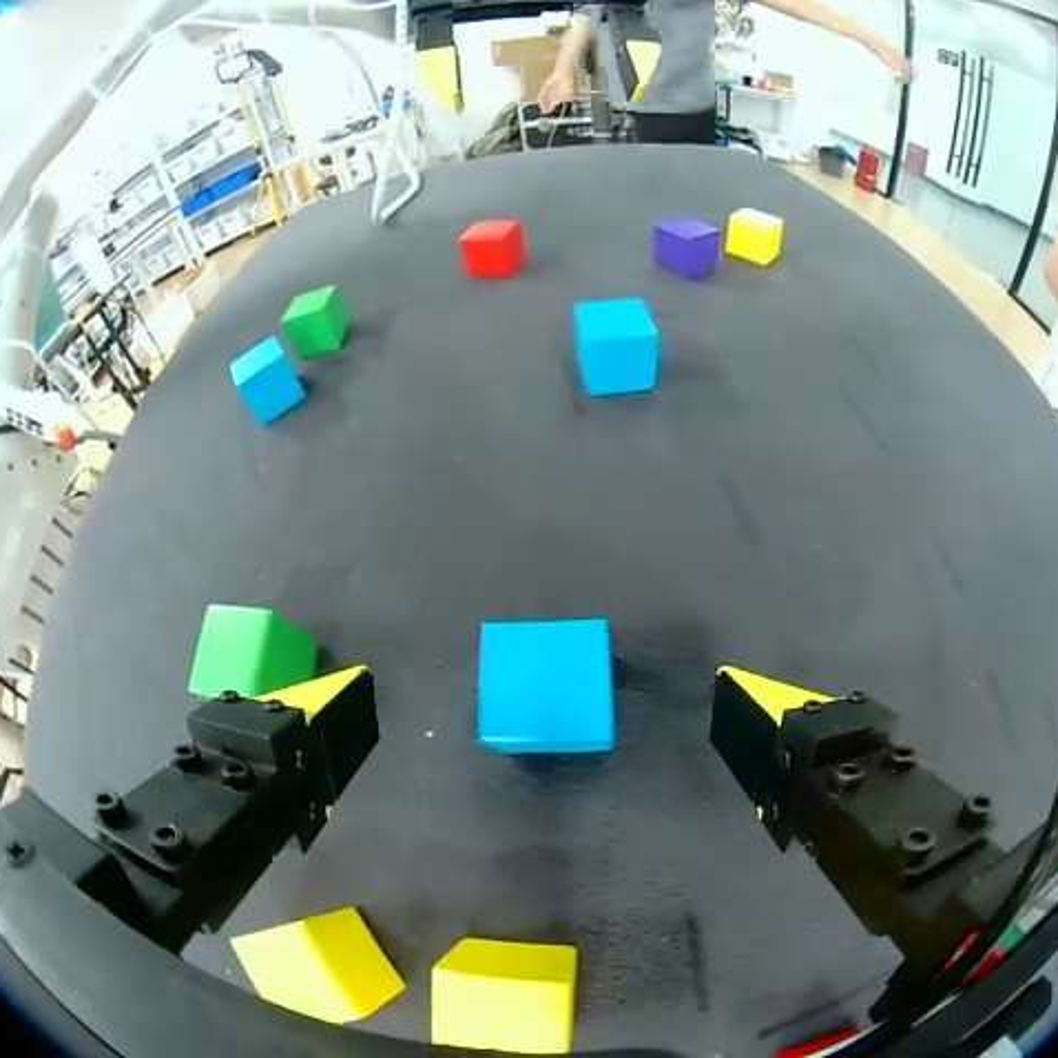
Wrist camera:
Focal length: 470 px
Q1. Report the depth value at the blue cube.
A1. 10.1 cm

Q2. Width across the blue cube, please.
A2. 3.1 cm

